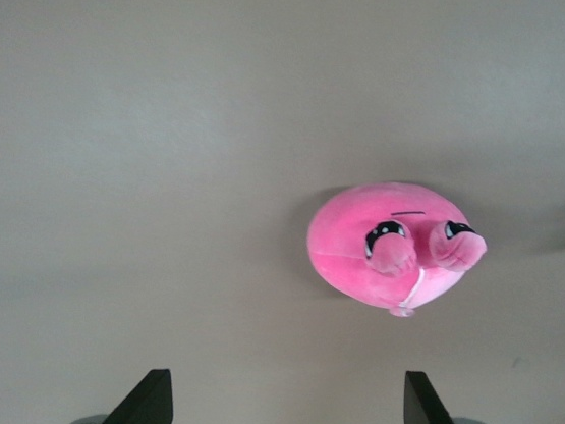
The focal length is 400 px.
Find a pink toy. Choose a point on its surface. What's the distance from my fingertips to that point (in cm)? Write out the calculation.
Where the fingertips would meet: at (287, 394), depth ≈ 16.4 cm
Pink toy: at (392, 245), depth ≈ 34.6 cm
Forward = object depth - fingertip depth = 34.6 - 16.4 = 18.2 cm
Right of the fingertips ≈ 8.0 cm
Down from the fingertips ≈ -6.2 cm
Total distance = sqrt(forward^2 + right^2 + down^2) = sqrt(18.2^2 + 8.0^2 + (-6.2)^2) = 20.8 cm
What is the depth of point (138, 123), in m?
0.50
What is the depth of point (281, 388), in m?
0.60
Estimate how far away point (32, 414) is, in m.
0.61
